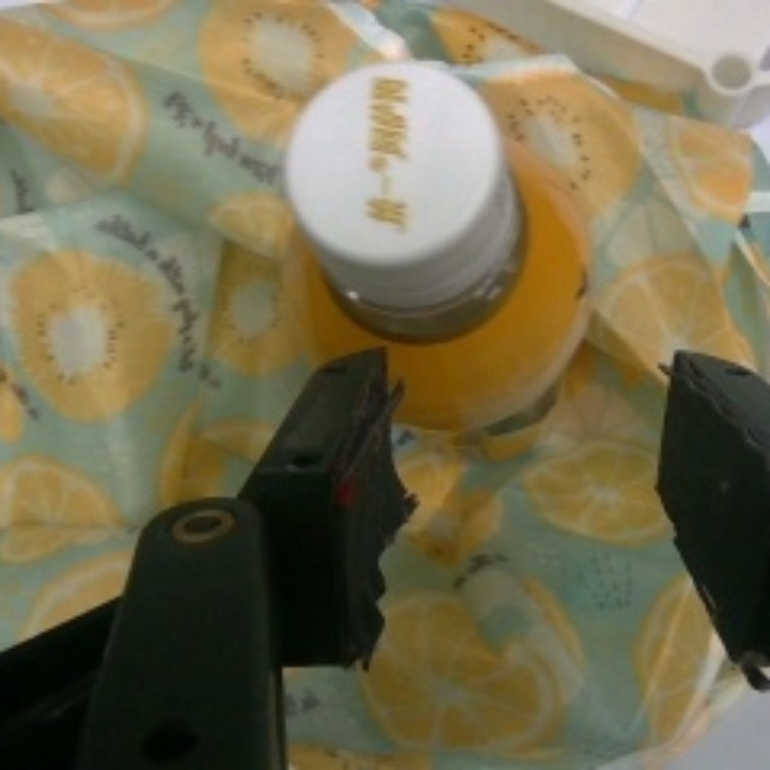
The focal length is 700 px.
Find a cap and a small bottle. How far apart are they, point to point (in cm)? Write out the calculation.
Cap: at (402, 197), depth ≈ 9.0 cm
Small bottle: at (437, 271), depth ≈ 9.4 cm
Difference across the image ≈ 1.0 cm
Depth difference = 9.4 - 9.0 = 0.4 cm
Straight-line distance = sqrt(difference across the image^2 + depth difference^2) = sqrt(1.0^2 + 0.4^2) = 1.1 cm
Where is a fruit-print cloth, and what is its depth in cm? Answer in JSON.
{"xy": [62, 367], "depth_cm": 19.6}
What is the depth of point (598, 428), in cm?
23.7
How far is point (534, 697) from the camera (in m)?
0.15
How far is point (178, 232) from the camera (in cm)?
20.5
